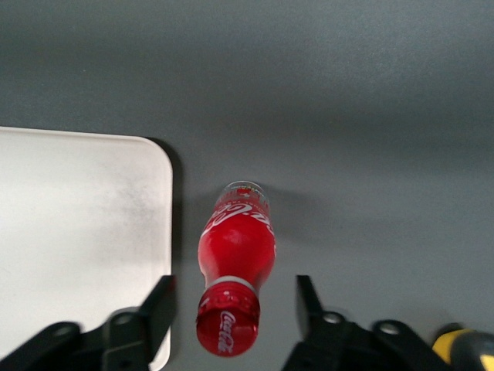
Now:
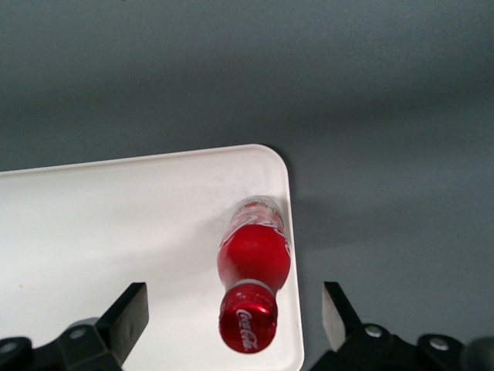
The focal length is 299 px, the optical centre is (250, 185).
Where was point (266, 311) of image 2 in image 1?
moved
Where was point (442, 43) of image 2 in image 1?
[355, 68]
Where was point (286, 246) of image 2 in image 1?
moved
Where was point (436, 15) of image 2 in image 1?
[353, 37]
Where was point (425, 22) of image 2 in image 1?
[341, 42]
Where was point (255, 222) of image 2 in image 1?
moved
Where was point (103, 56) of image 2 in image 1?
out of view
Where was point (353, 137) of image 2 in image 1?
[249, 148]
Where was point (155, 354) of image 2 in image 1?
[19, 331]
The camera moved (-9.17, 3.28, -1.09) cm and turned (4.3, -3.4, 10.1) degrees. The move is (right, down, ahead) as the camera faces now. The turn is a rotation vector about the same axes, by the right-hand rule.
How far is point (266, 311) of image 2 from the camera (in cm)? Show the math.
In image 1: it moved, so can't triangulate
Depth by eye ≈ 14.2 cm
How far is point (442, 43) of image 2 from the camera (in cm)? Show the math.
In image 1: (355, 68)
Lens distortion: small
With the camera's turn undone = (355, 68) rotated by (-4.3, 3.4, -10.1) degrees = (352, 73)
Parallax in x = 352 − 442 = -90 px
Pixels from centre = 352 − 250 = 102 px
Depth = (focal length × move right − pixels from centre × move ahead) / parallax = (299 × (-9.17) − 102 × (-1.09)) / (-90) = (-2741.83 − (-111.18)) / (-90) = -2630.65 / (-90) = 29.2 cm
